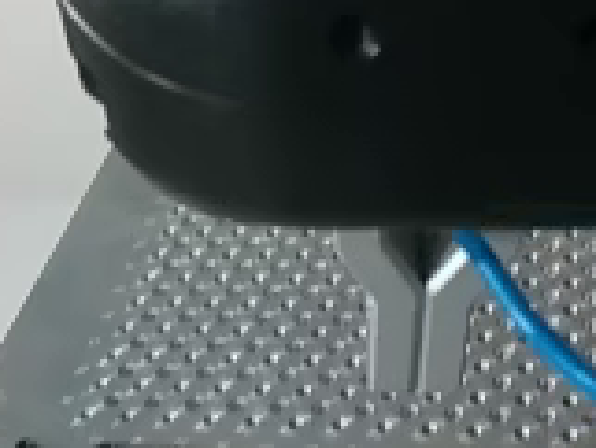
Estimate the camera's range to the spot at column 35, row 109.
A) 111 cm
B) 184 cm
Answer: B)
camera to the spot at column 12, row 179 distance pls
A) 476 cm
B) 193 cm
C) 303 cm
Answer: B)
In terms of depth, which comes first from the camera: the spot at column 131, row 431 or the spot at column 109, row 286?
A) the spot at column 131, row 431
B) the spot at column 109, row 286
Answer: A)
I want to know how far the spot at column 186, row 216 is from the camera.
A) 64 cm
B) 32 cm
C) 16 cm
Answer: A)
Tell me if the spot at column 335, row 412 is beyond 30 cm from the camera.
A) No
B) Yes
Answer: B)
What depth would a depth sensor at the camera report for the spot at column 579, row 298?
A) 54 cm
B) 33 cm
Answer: A)
